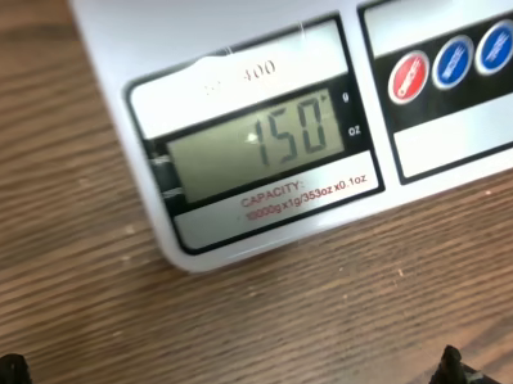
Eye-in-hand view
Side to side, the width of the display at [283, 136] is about 0.02 metres.
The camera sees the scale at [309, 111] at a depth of 0.13 metres.
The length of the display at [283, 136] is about 0.05 metres.
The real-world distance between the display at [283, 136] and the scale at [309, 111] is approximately 0.01 metres.
